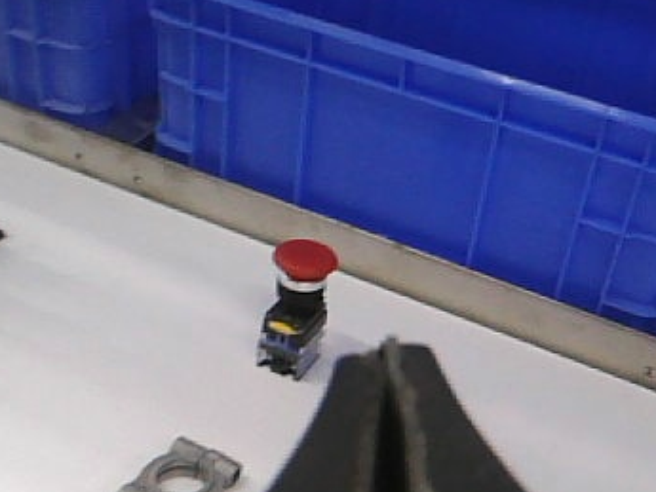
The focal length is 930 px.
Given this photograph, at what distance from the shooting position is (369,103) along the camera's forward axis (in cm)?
62.0

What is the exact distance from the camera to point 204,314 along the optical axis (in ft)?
2.03

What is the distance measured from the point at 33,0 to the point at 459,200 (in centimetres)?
35.9

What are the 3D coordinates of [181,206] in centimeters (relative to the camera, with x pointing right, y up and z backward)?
(-11.4, 3.1, -73.5)

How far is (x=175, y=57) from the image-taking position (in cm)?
67.8

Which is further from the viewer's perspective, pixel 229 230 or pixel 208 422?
pixel 229 230

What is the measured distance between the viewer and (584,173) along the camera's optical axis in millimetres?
573

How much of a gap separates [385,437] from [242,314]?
0.53 meters

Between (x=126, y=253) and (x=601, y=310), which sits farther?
(x=126, y=253)

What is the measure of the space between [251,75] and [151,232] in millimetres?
142

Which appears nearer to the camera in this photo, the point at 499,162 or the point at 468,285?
the point at 499,162

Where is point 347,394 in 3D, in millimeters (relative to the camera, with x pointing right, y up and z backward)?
(2, -16, -101)

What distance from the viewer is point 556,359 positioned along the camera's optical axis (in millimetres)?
629

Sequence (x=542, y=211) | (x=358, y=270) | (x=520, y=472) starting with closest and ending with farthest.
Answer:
1. (x=520, y=472)
2. (x=542, y=211)
3. (x=358, y=270)

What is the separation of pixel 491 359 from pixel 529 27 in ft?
1.22

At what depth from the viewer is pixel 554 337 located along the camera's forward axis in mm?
633

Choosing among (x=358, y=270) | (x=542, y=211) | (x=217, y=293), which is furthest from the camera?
(x=358, y=270)

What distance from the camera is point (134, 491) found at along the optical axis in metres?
0.47

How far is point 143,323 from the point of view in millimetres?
600

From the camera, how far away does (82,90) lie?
74.3 cm

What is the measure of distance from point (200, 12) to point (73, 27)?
0.12 m

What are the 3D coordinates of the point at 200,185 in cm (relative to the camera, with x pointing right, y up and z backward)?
(-9.7, 4.7, -71.7)

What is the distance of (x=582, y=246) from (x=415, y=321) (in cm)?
12.4
